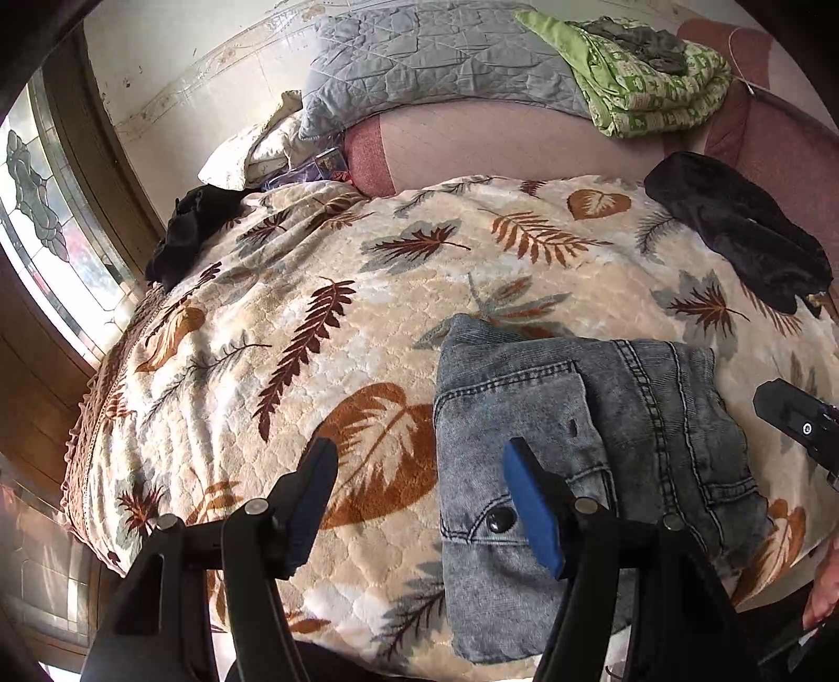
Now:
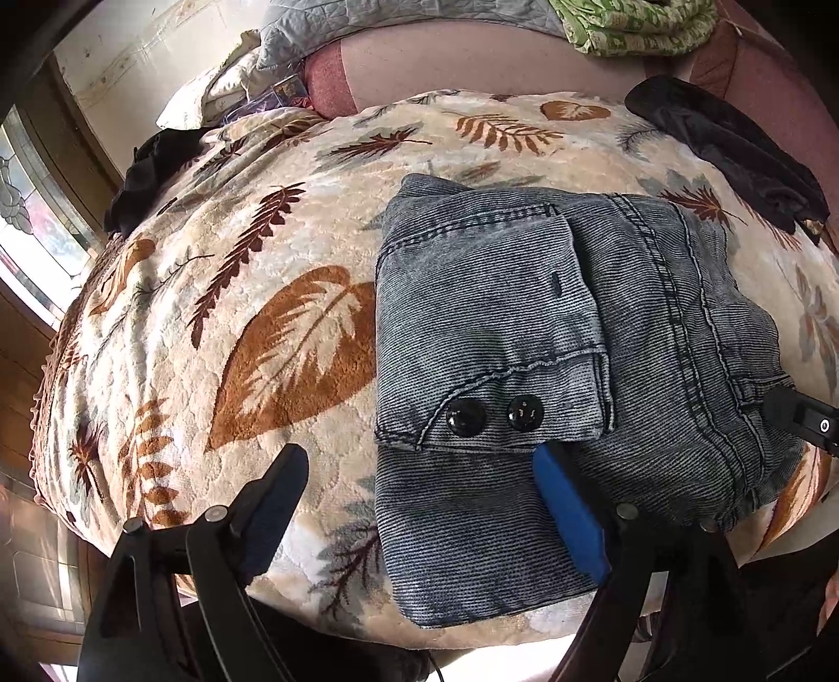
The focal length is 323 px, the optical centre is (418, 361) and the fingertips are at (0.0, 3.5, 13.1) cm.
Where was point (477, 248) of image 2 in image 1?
[517, 402]
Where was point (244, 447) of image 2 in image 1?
[322, 535]
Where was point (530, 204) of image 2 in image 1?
[557, 361]
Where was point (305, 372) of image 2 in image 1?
[374, 481]
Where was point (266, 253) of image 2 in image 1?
[324, 357]
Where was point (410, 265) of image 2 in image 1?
[468, 412]
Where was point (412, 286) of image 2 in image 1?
[469, 429]
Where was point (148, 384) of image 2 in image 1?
[217, 465]
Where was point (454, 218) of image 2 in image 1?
[500, 375]
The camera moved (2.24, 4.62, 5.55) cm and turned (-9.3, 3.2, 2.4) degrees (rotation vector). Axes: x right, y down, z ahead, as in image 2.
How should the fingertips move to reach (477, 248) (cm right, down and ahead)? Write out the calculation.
Same point in image 1: (517, 402)
Lens distortion: too large to triangulate
Depth ≈ 13.6 cm
Right of the camera ≈ 2.6 cm
Down from the camera ≈ -5.0 cm
From the fingertips = (right, down, depth) - fingertips = (2.6, -5.0, 13.6) - (0.0, 3.5, 13.1) = (2.6, -8.5, 0.5) cm
Between the fingers? no
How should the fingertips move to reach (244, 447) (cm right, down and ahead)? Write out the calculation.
Same point in image 1: (322, 535)
Lens distortion: too large to triangulate
Depth ≈ 16.0 cm
Right of the camera ≈ -9.9 cm
Down from the camera ≈ 4.9 cm
From the fingertips = (right, down, depth) - fingertips = (-9.9, 4.9, 16.0) - (0.0, 3.5, 13.1) = (-9.9, 1.4, 2.9) cm
Between the fingers? no
